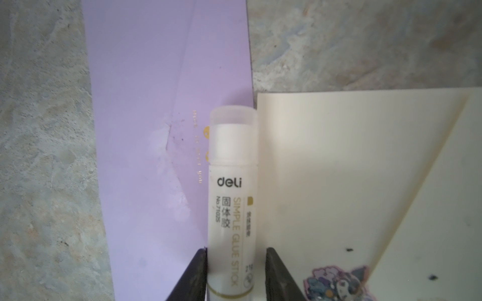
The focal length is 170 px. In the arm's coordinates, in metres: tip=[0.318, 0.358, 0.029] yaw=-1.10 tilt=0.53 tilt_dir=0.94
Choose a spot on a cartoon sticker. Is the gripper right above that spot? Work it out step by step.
Cartoon sticker: pixel (336, 283)
Spot straight below the gripper: (230, 258)
Error right in the picture ~ 0.056 m
Error up in the picture ~ -0.011 m
Picture right, in the arm's axes = (cos(yaw), sin(yaw)) = (cos(-1.10), sin(-1.10)) = (0.454, -0.891)
Picture up, in the arm's axes = (-sin(yaw), cos(yaw)) = (0.891, 0.454)
Move = error right * picture right + error up * picture up = 0.056 * (0.454, -0.891) + (-0.011) * (0.891, 0.454) = (0.016, -0.055) m
New position = tip + move = (0.318, 0.358) + (0.016, -0.055) = (0.334, 0.303) m
Length of the move = sqrt(0.016**2 + (-0.055)**2) = 0.057 m
Lined up (within 0.02 m)? 0.057 >= 0.02, so no
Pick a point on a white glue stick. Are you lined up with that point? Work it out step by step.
White glue stick: pixel (232, 195)
Spot straight below the gripper: (230, 258)
Error right in the picture ~ 0.005 m
Error up in the picture ~ 0.037 m
Picture right, in the arm's axes = (cos(yaw), sin(yaw)) = (cos(-1.10), sin(-1.10)) = (0.454, -0.891)
Picture up, in the arm's axes = (-sin(yaw), cos(yaw)) = (0.891, 0.454)
Move = error right * picture right + error up * picture up = 0.005 * (0.454, -0.891) + 0.037 * (0.891, 0.454) = (0.035, 0.012) m
New position = tip + move = (0.318, 0.358) + (0.035, 0.012) = (0.353, 0.370) m
Length of the move = sqrt(0.035**2 + 0.012**2) = 0.037 m
Lined up (within 0.02 m)? 0.037 >= 0.02, so no
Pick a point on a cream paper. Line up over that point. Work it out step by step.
Cream paper: pixel (352, 169)
Spot straight below the gripper: (230, 258)
Error right in the picture ~ 0.064 m
Error up in the picture ~ 0.047 m
Picture right, in the arm's axes = (cos(yaw), sin(yaw)) = (cos(-1.10), sin(-1.10)) = (0.454, -0.891)
Picture up, in the arm's axes = (-sin(yaw), cos(yaw)) = (0.891, 0.454)
Move = error right * picture right + error up * picture up = 0.064 * (0.454, -0.891) + 0.047 * (0.891, 0.454) = (0.071, -0.036) m
New position = tip + move = (0.318, 0.358) + (0.071, -0.036) = (0.389, 0.322) m
Length of the move = sqrt(0.071**2 + (-0.036)**2) = 0.080 m
Lined up already (within 0.02 m)? 0.080 >= 0.02, so no
